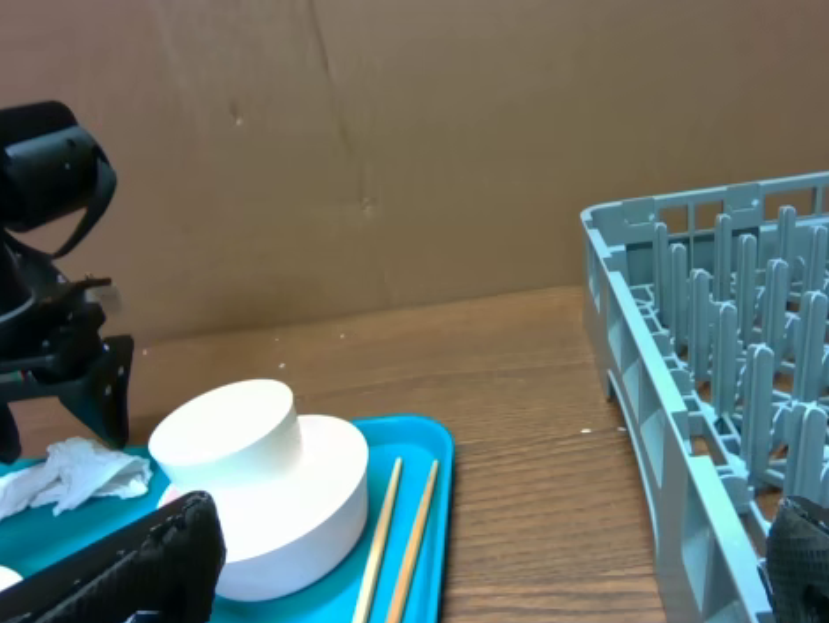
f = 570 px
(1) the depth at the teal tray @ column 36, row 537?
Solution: 388 millimeters.
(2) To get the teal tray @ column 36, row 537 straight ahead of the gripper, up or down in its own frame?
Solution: Down.
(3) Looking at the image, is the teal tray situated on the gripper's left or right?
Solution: Left.
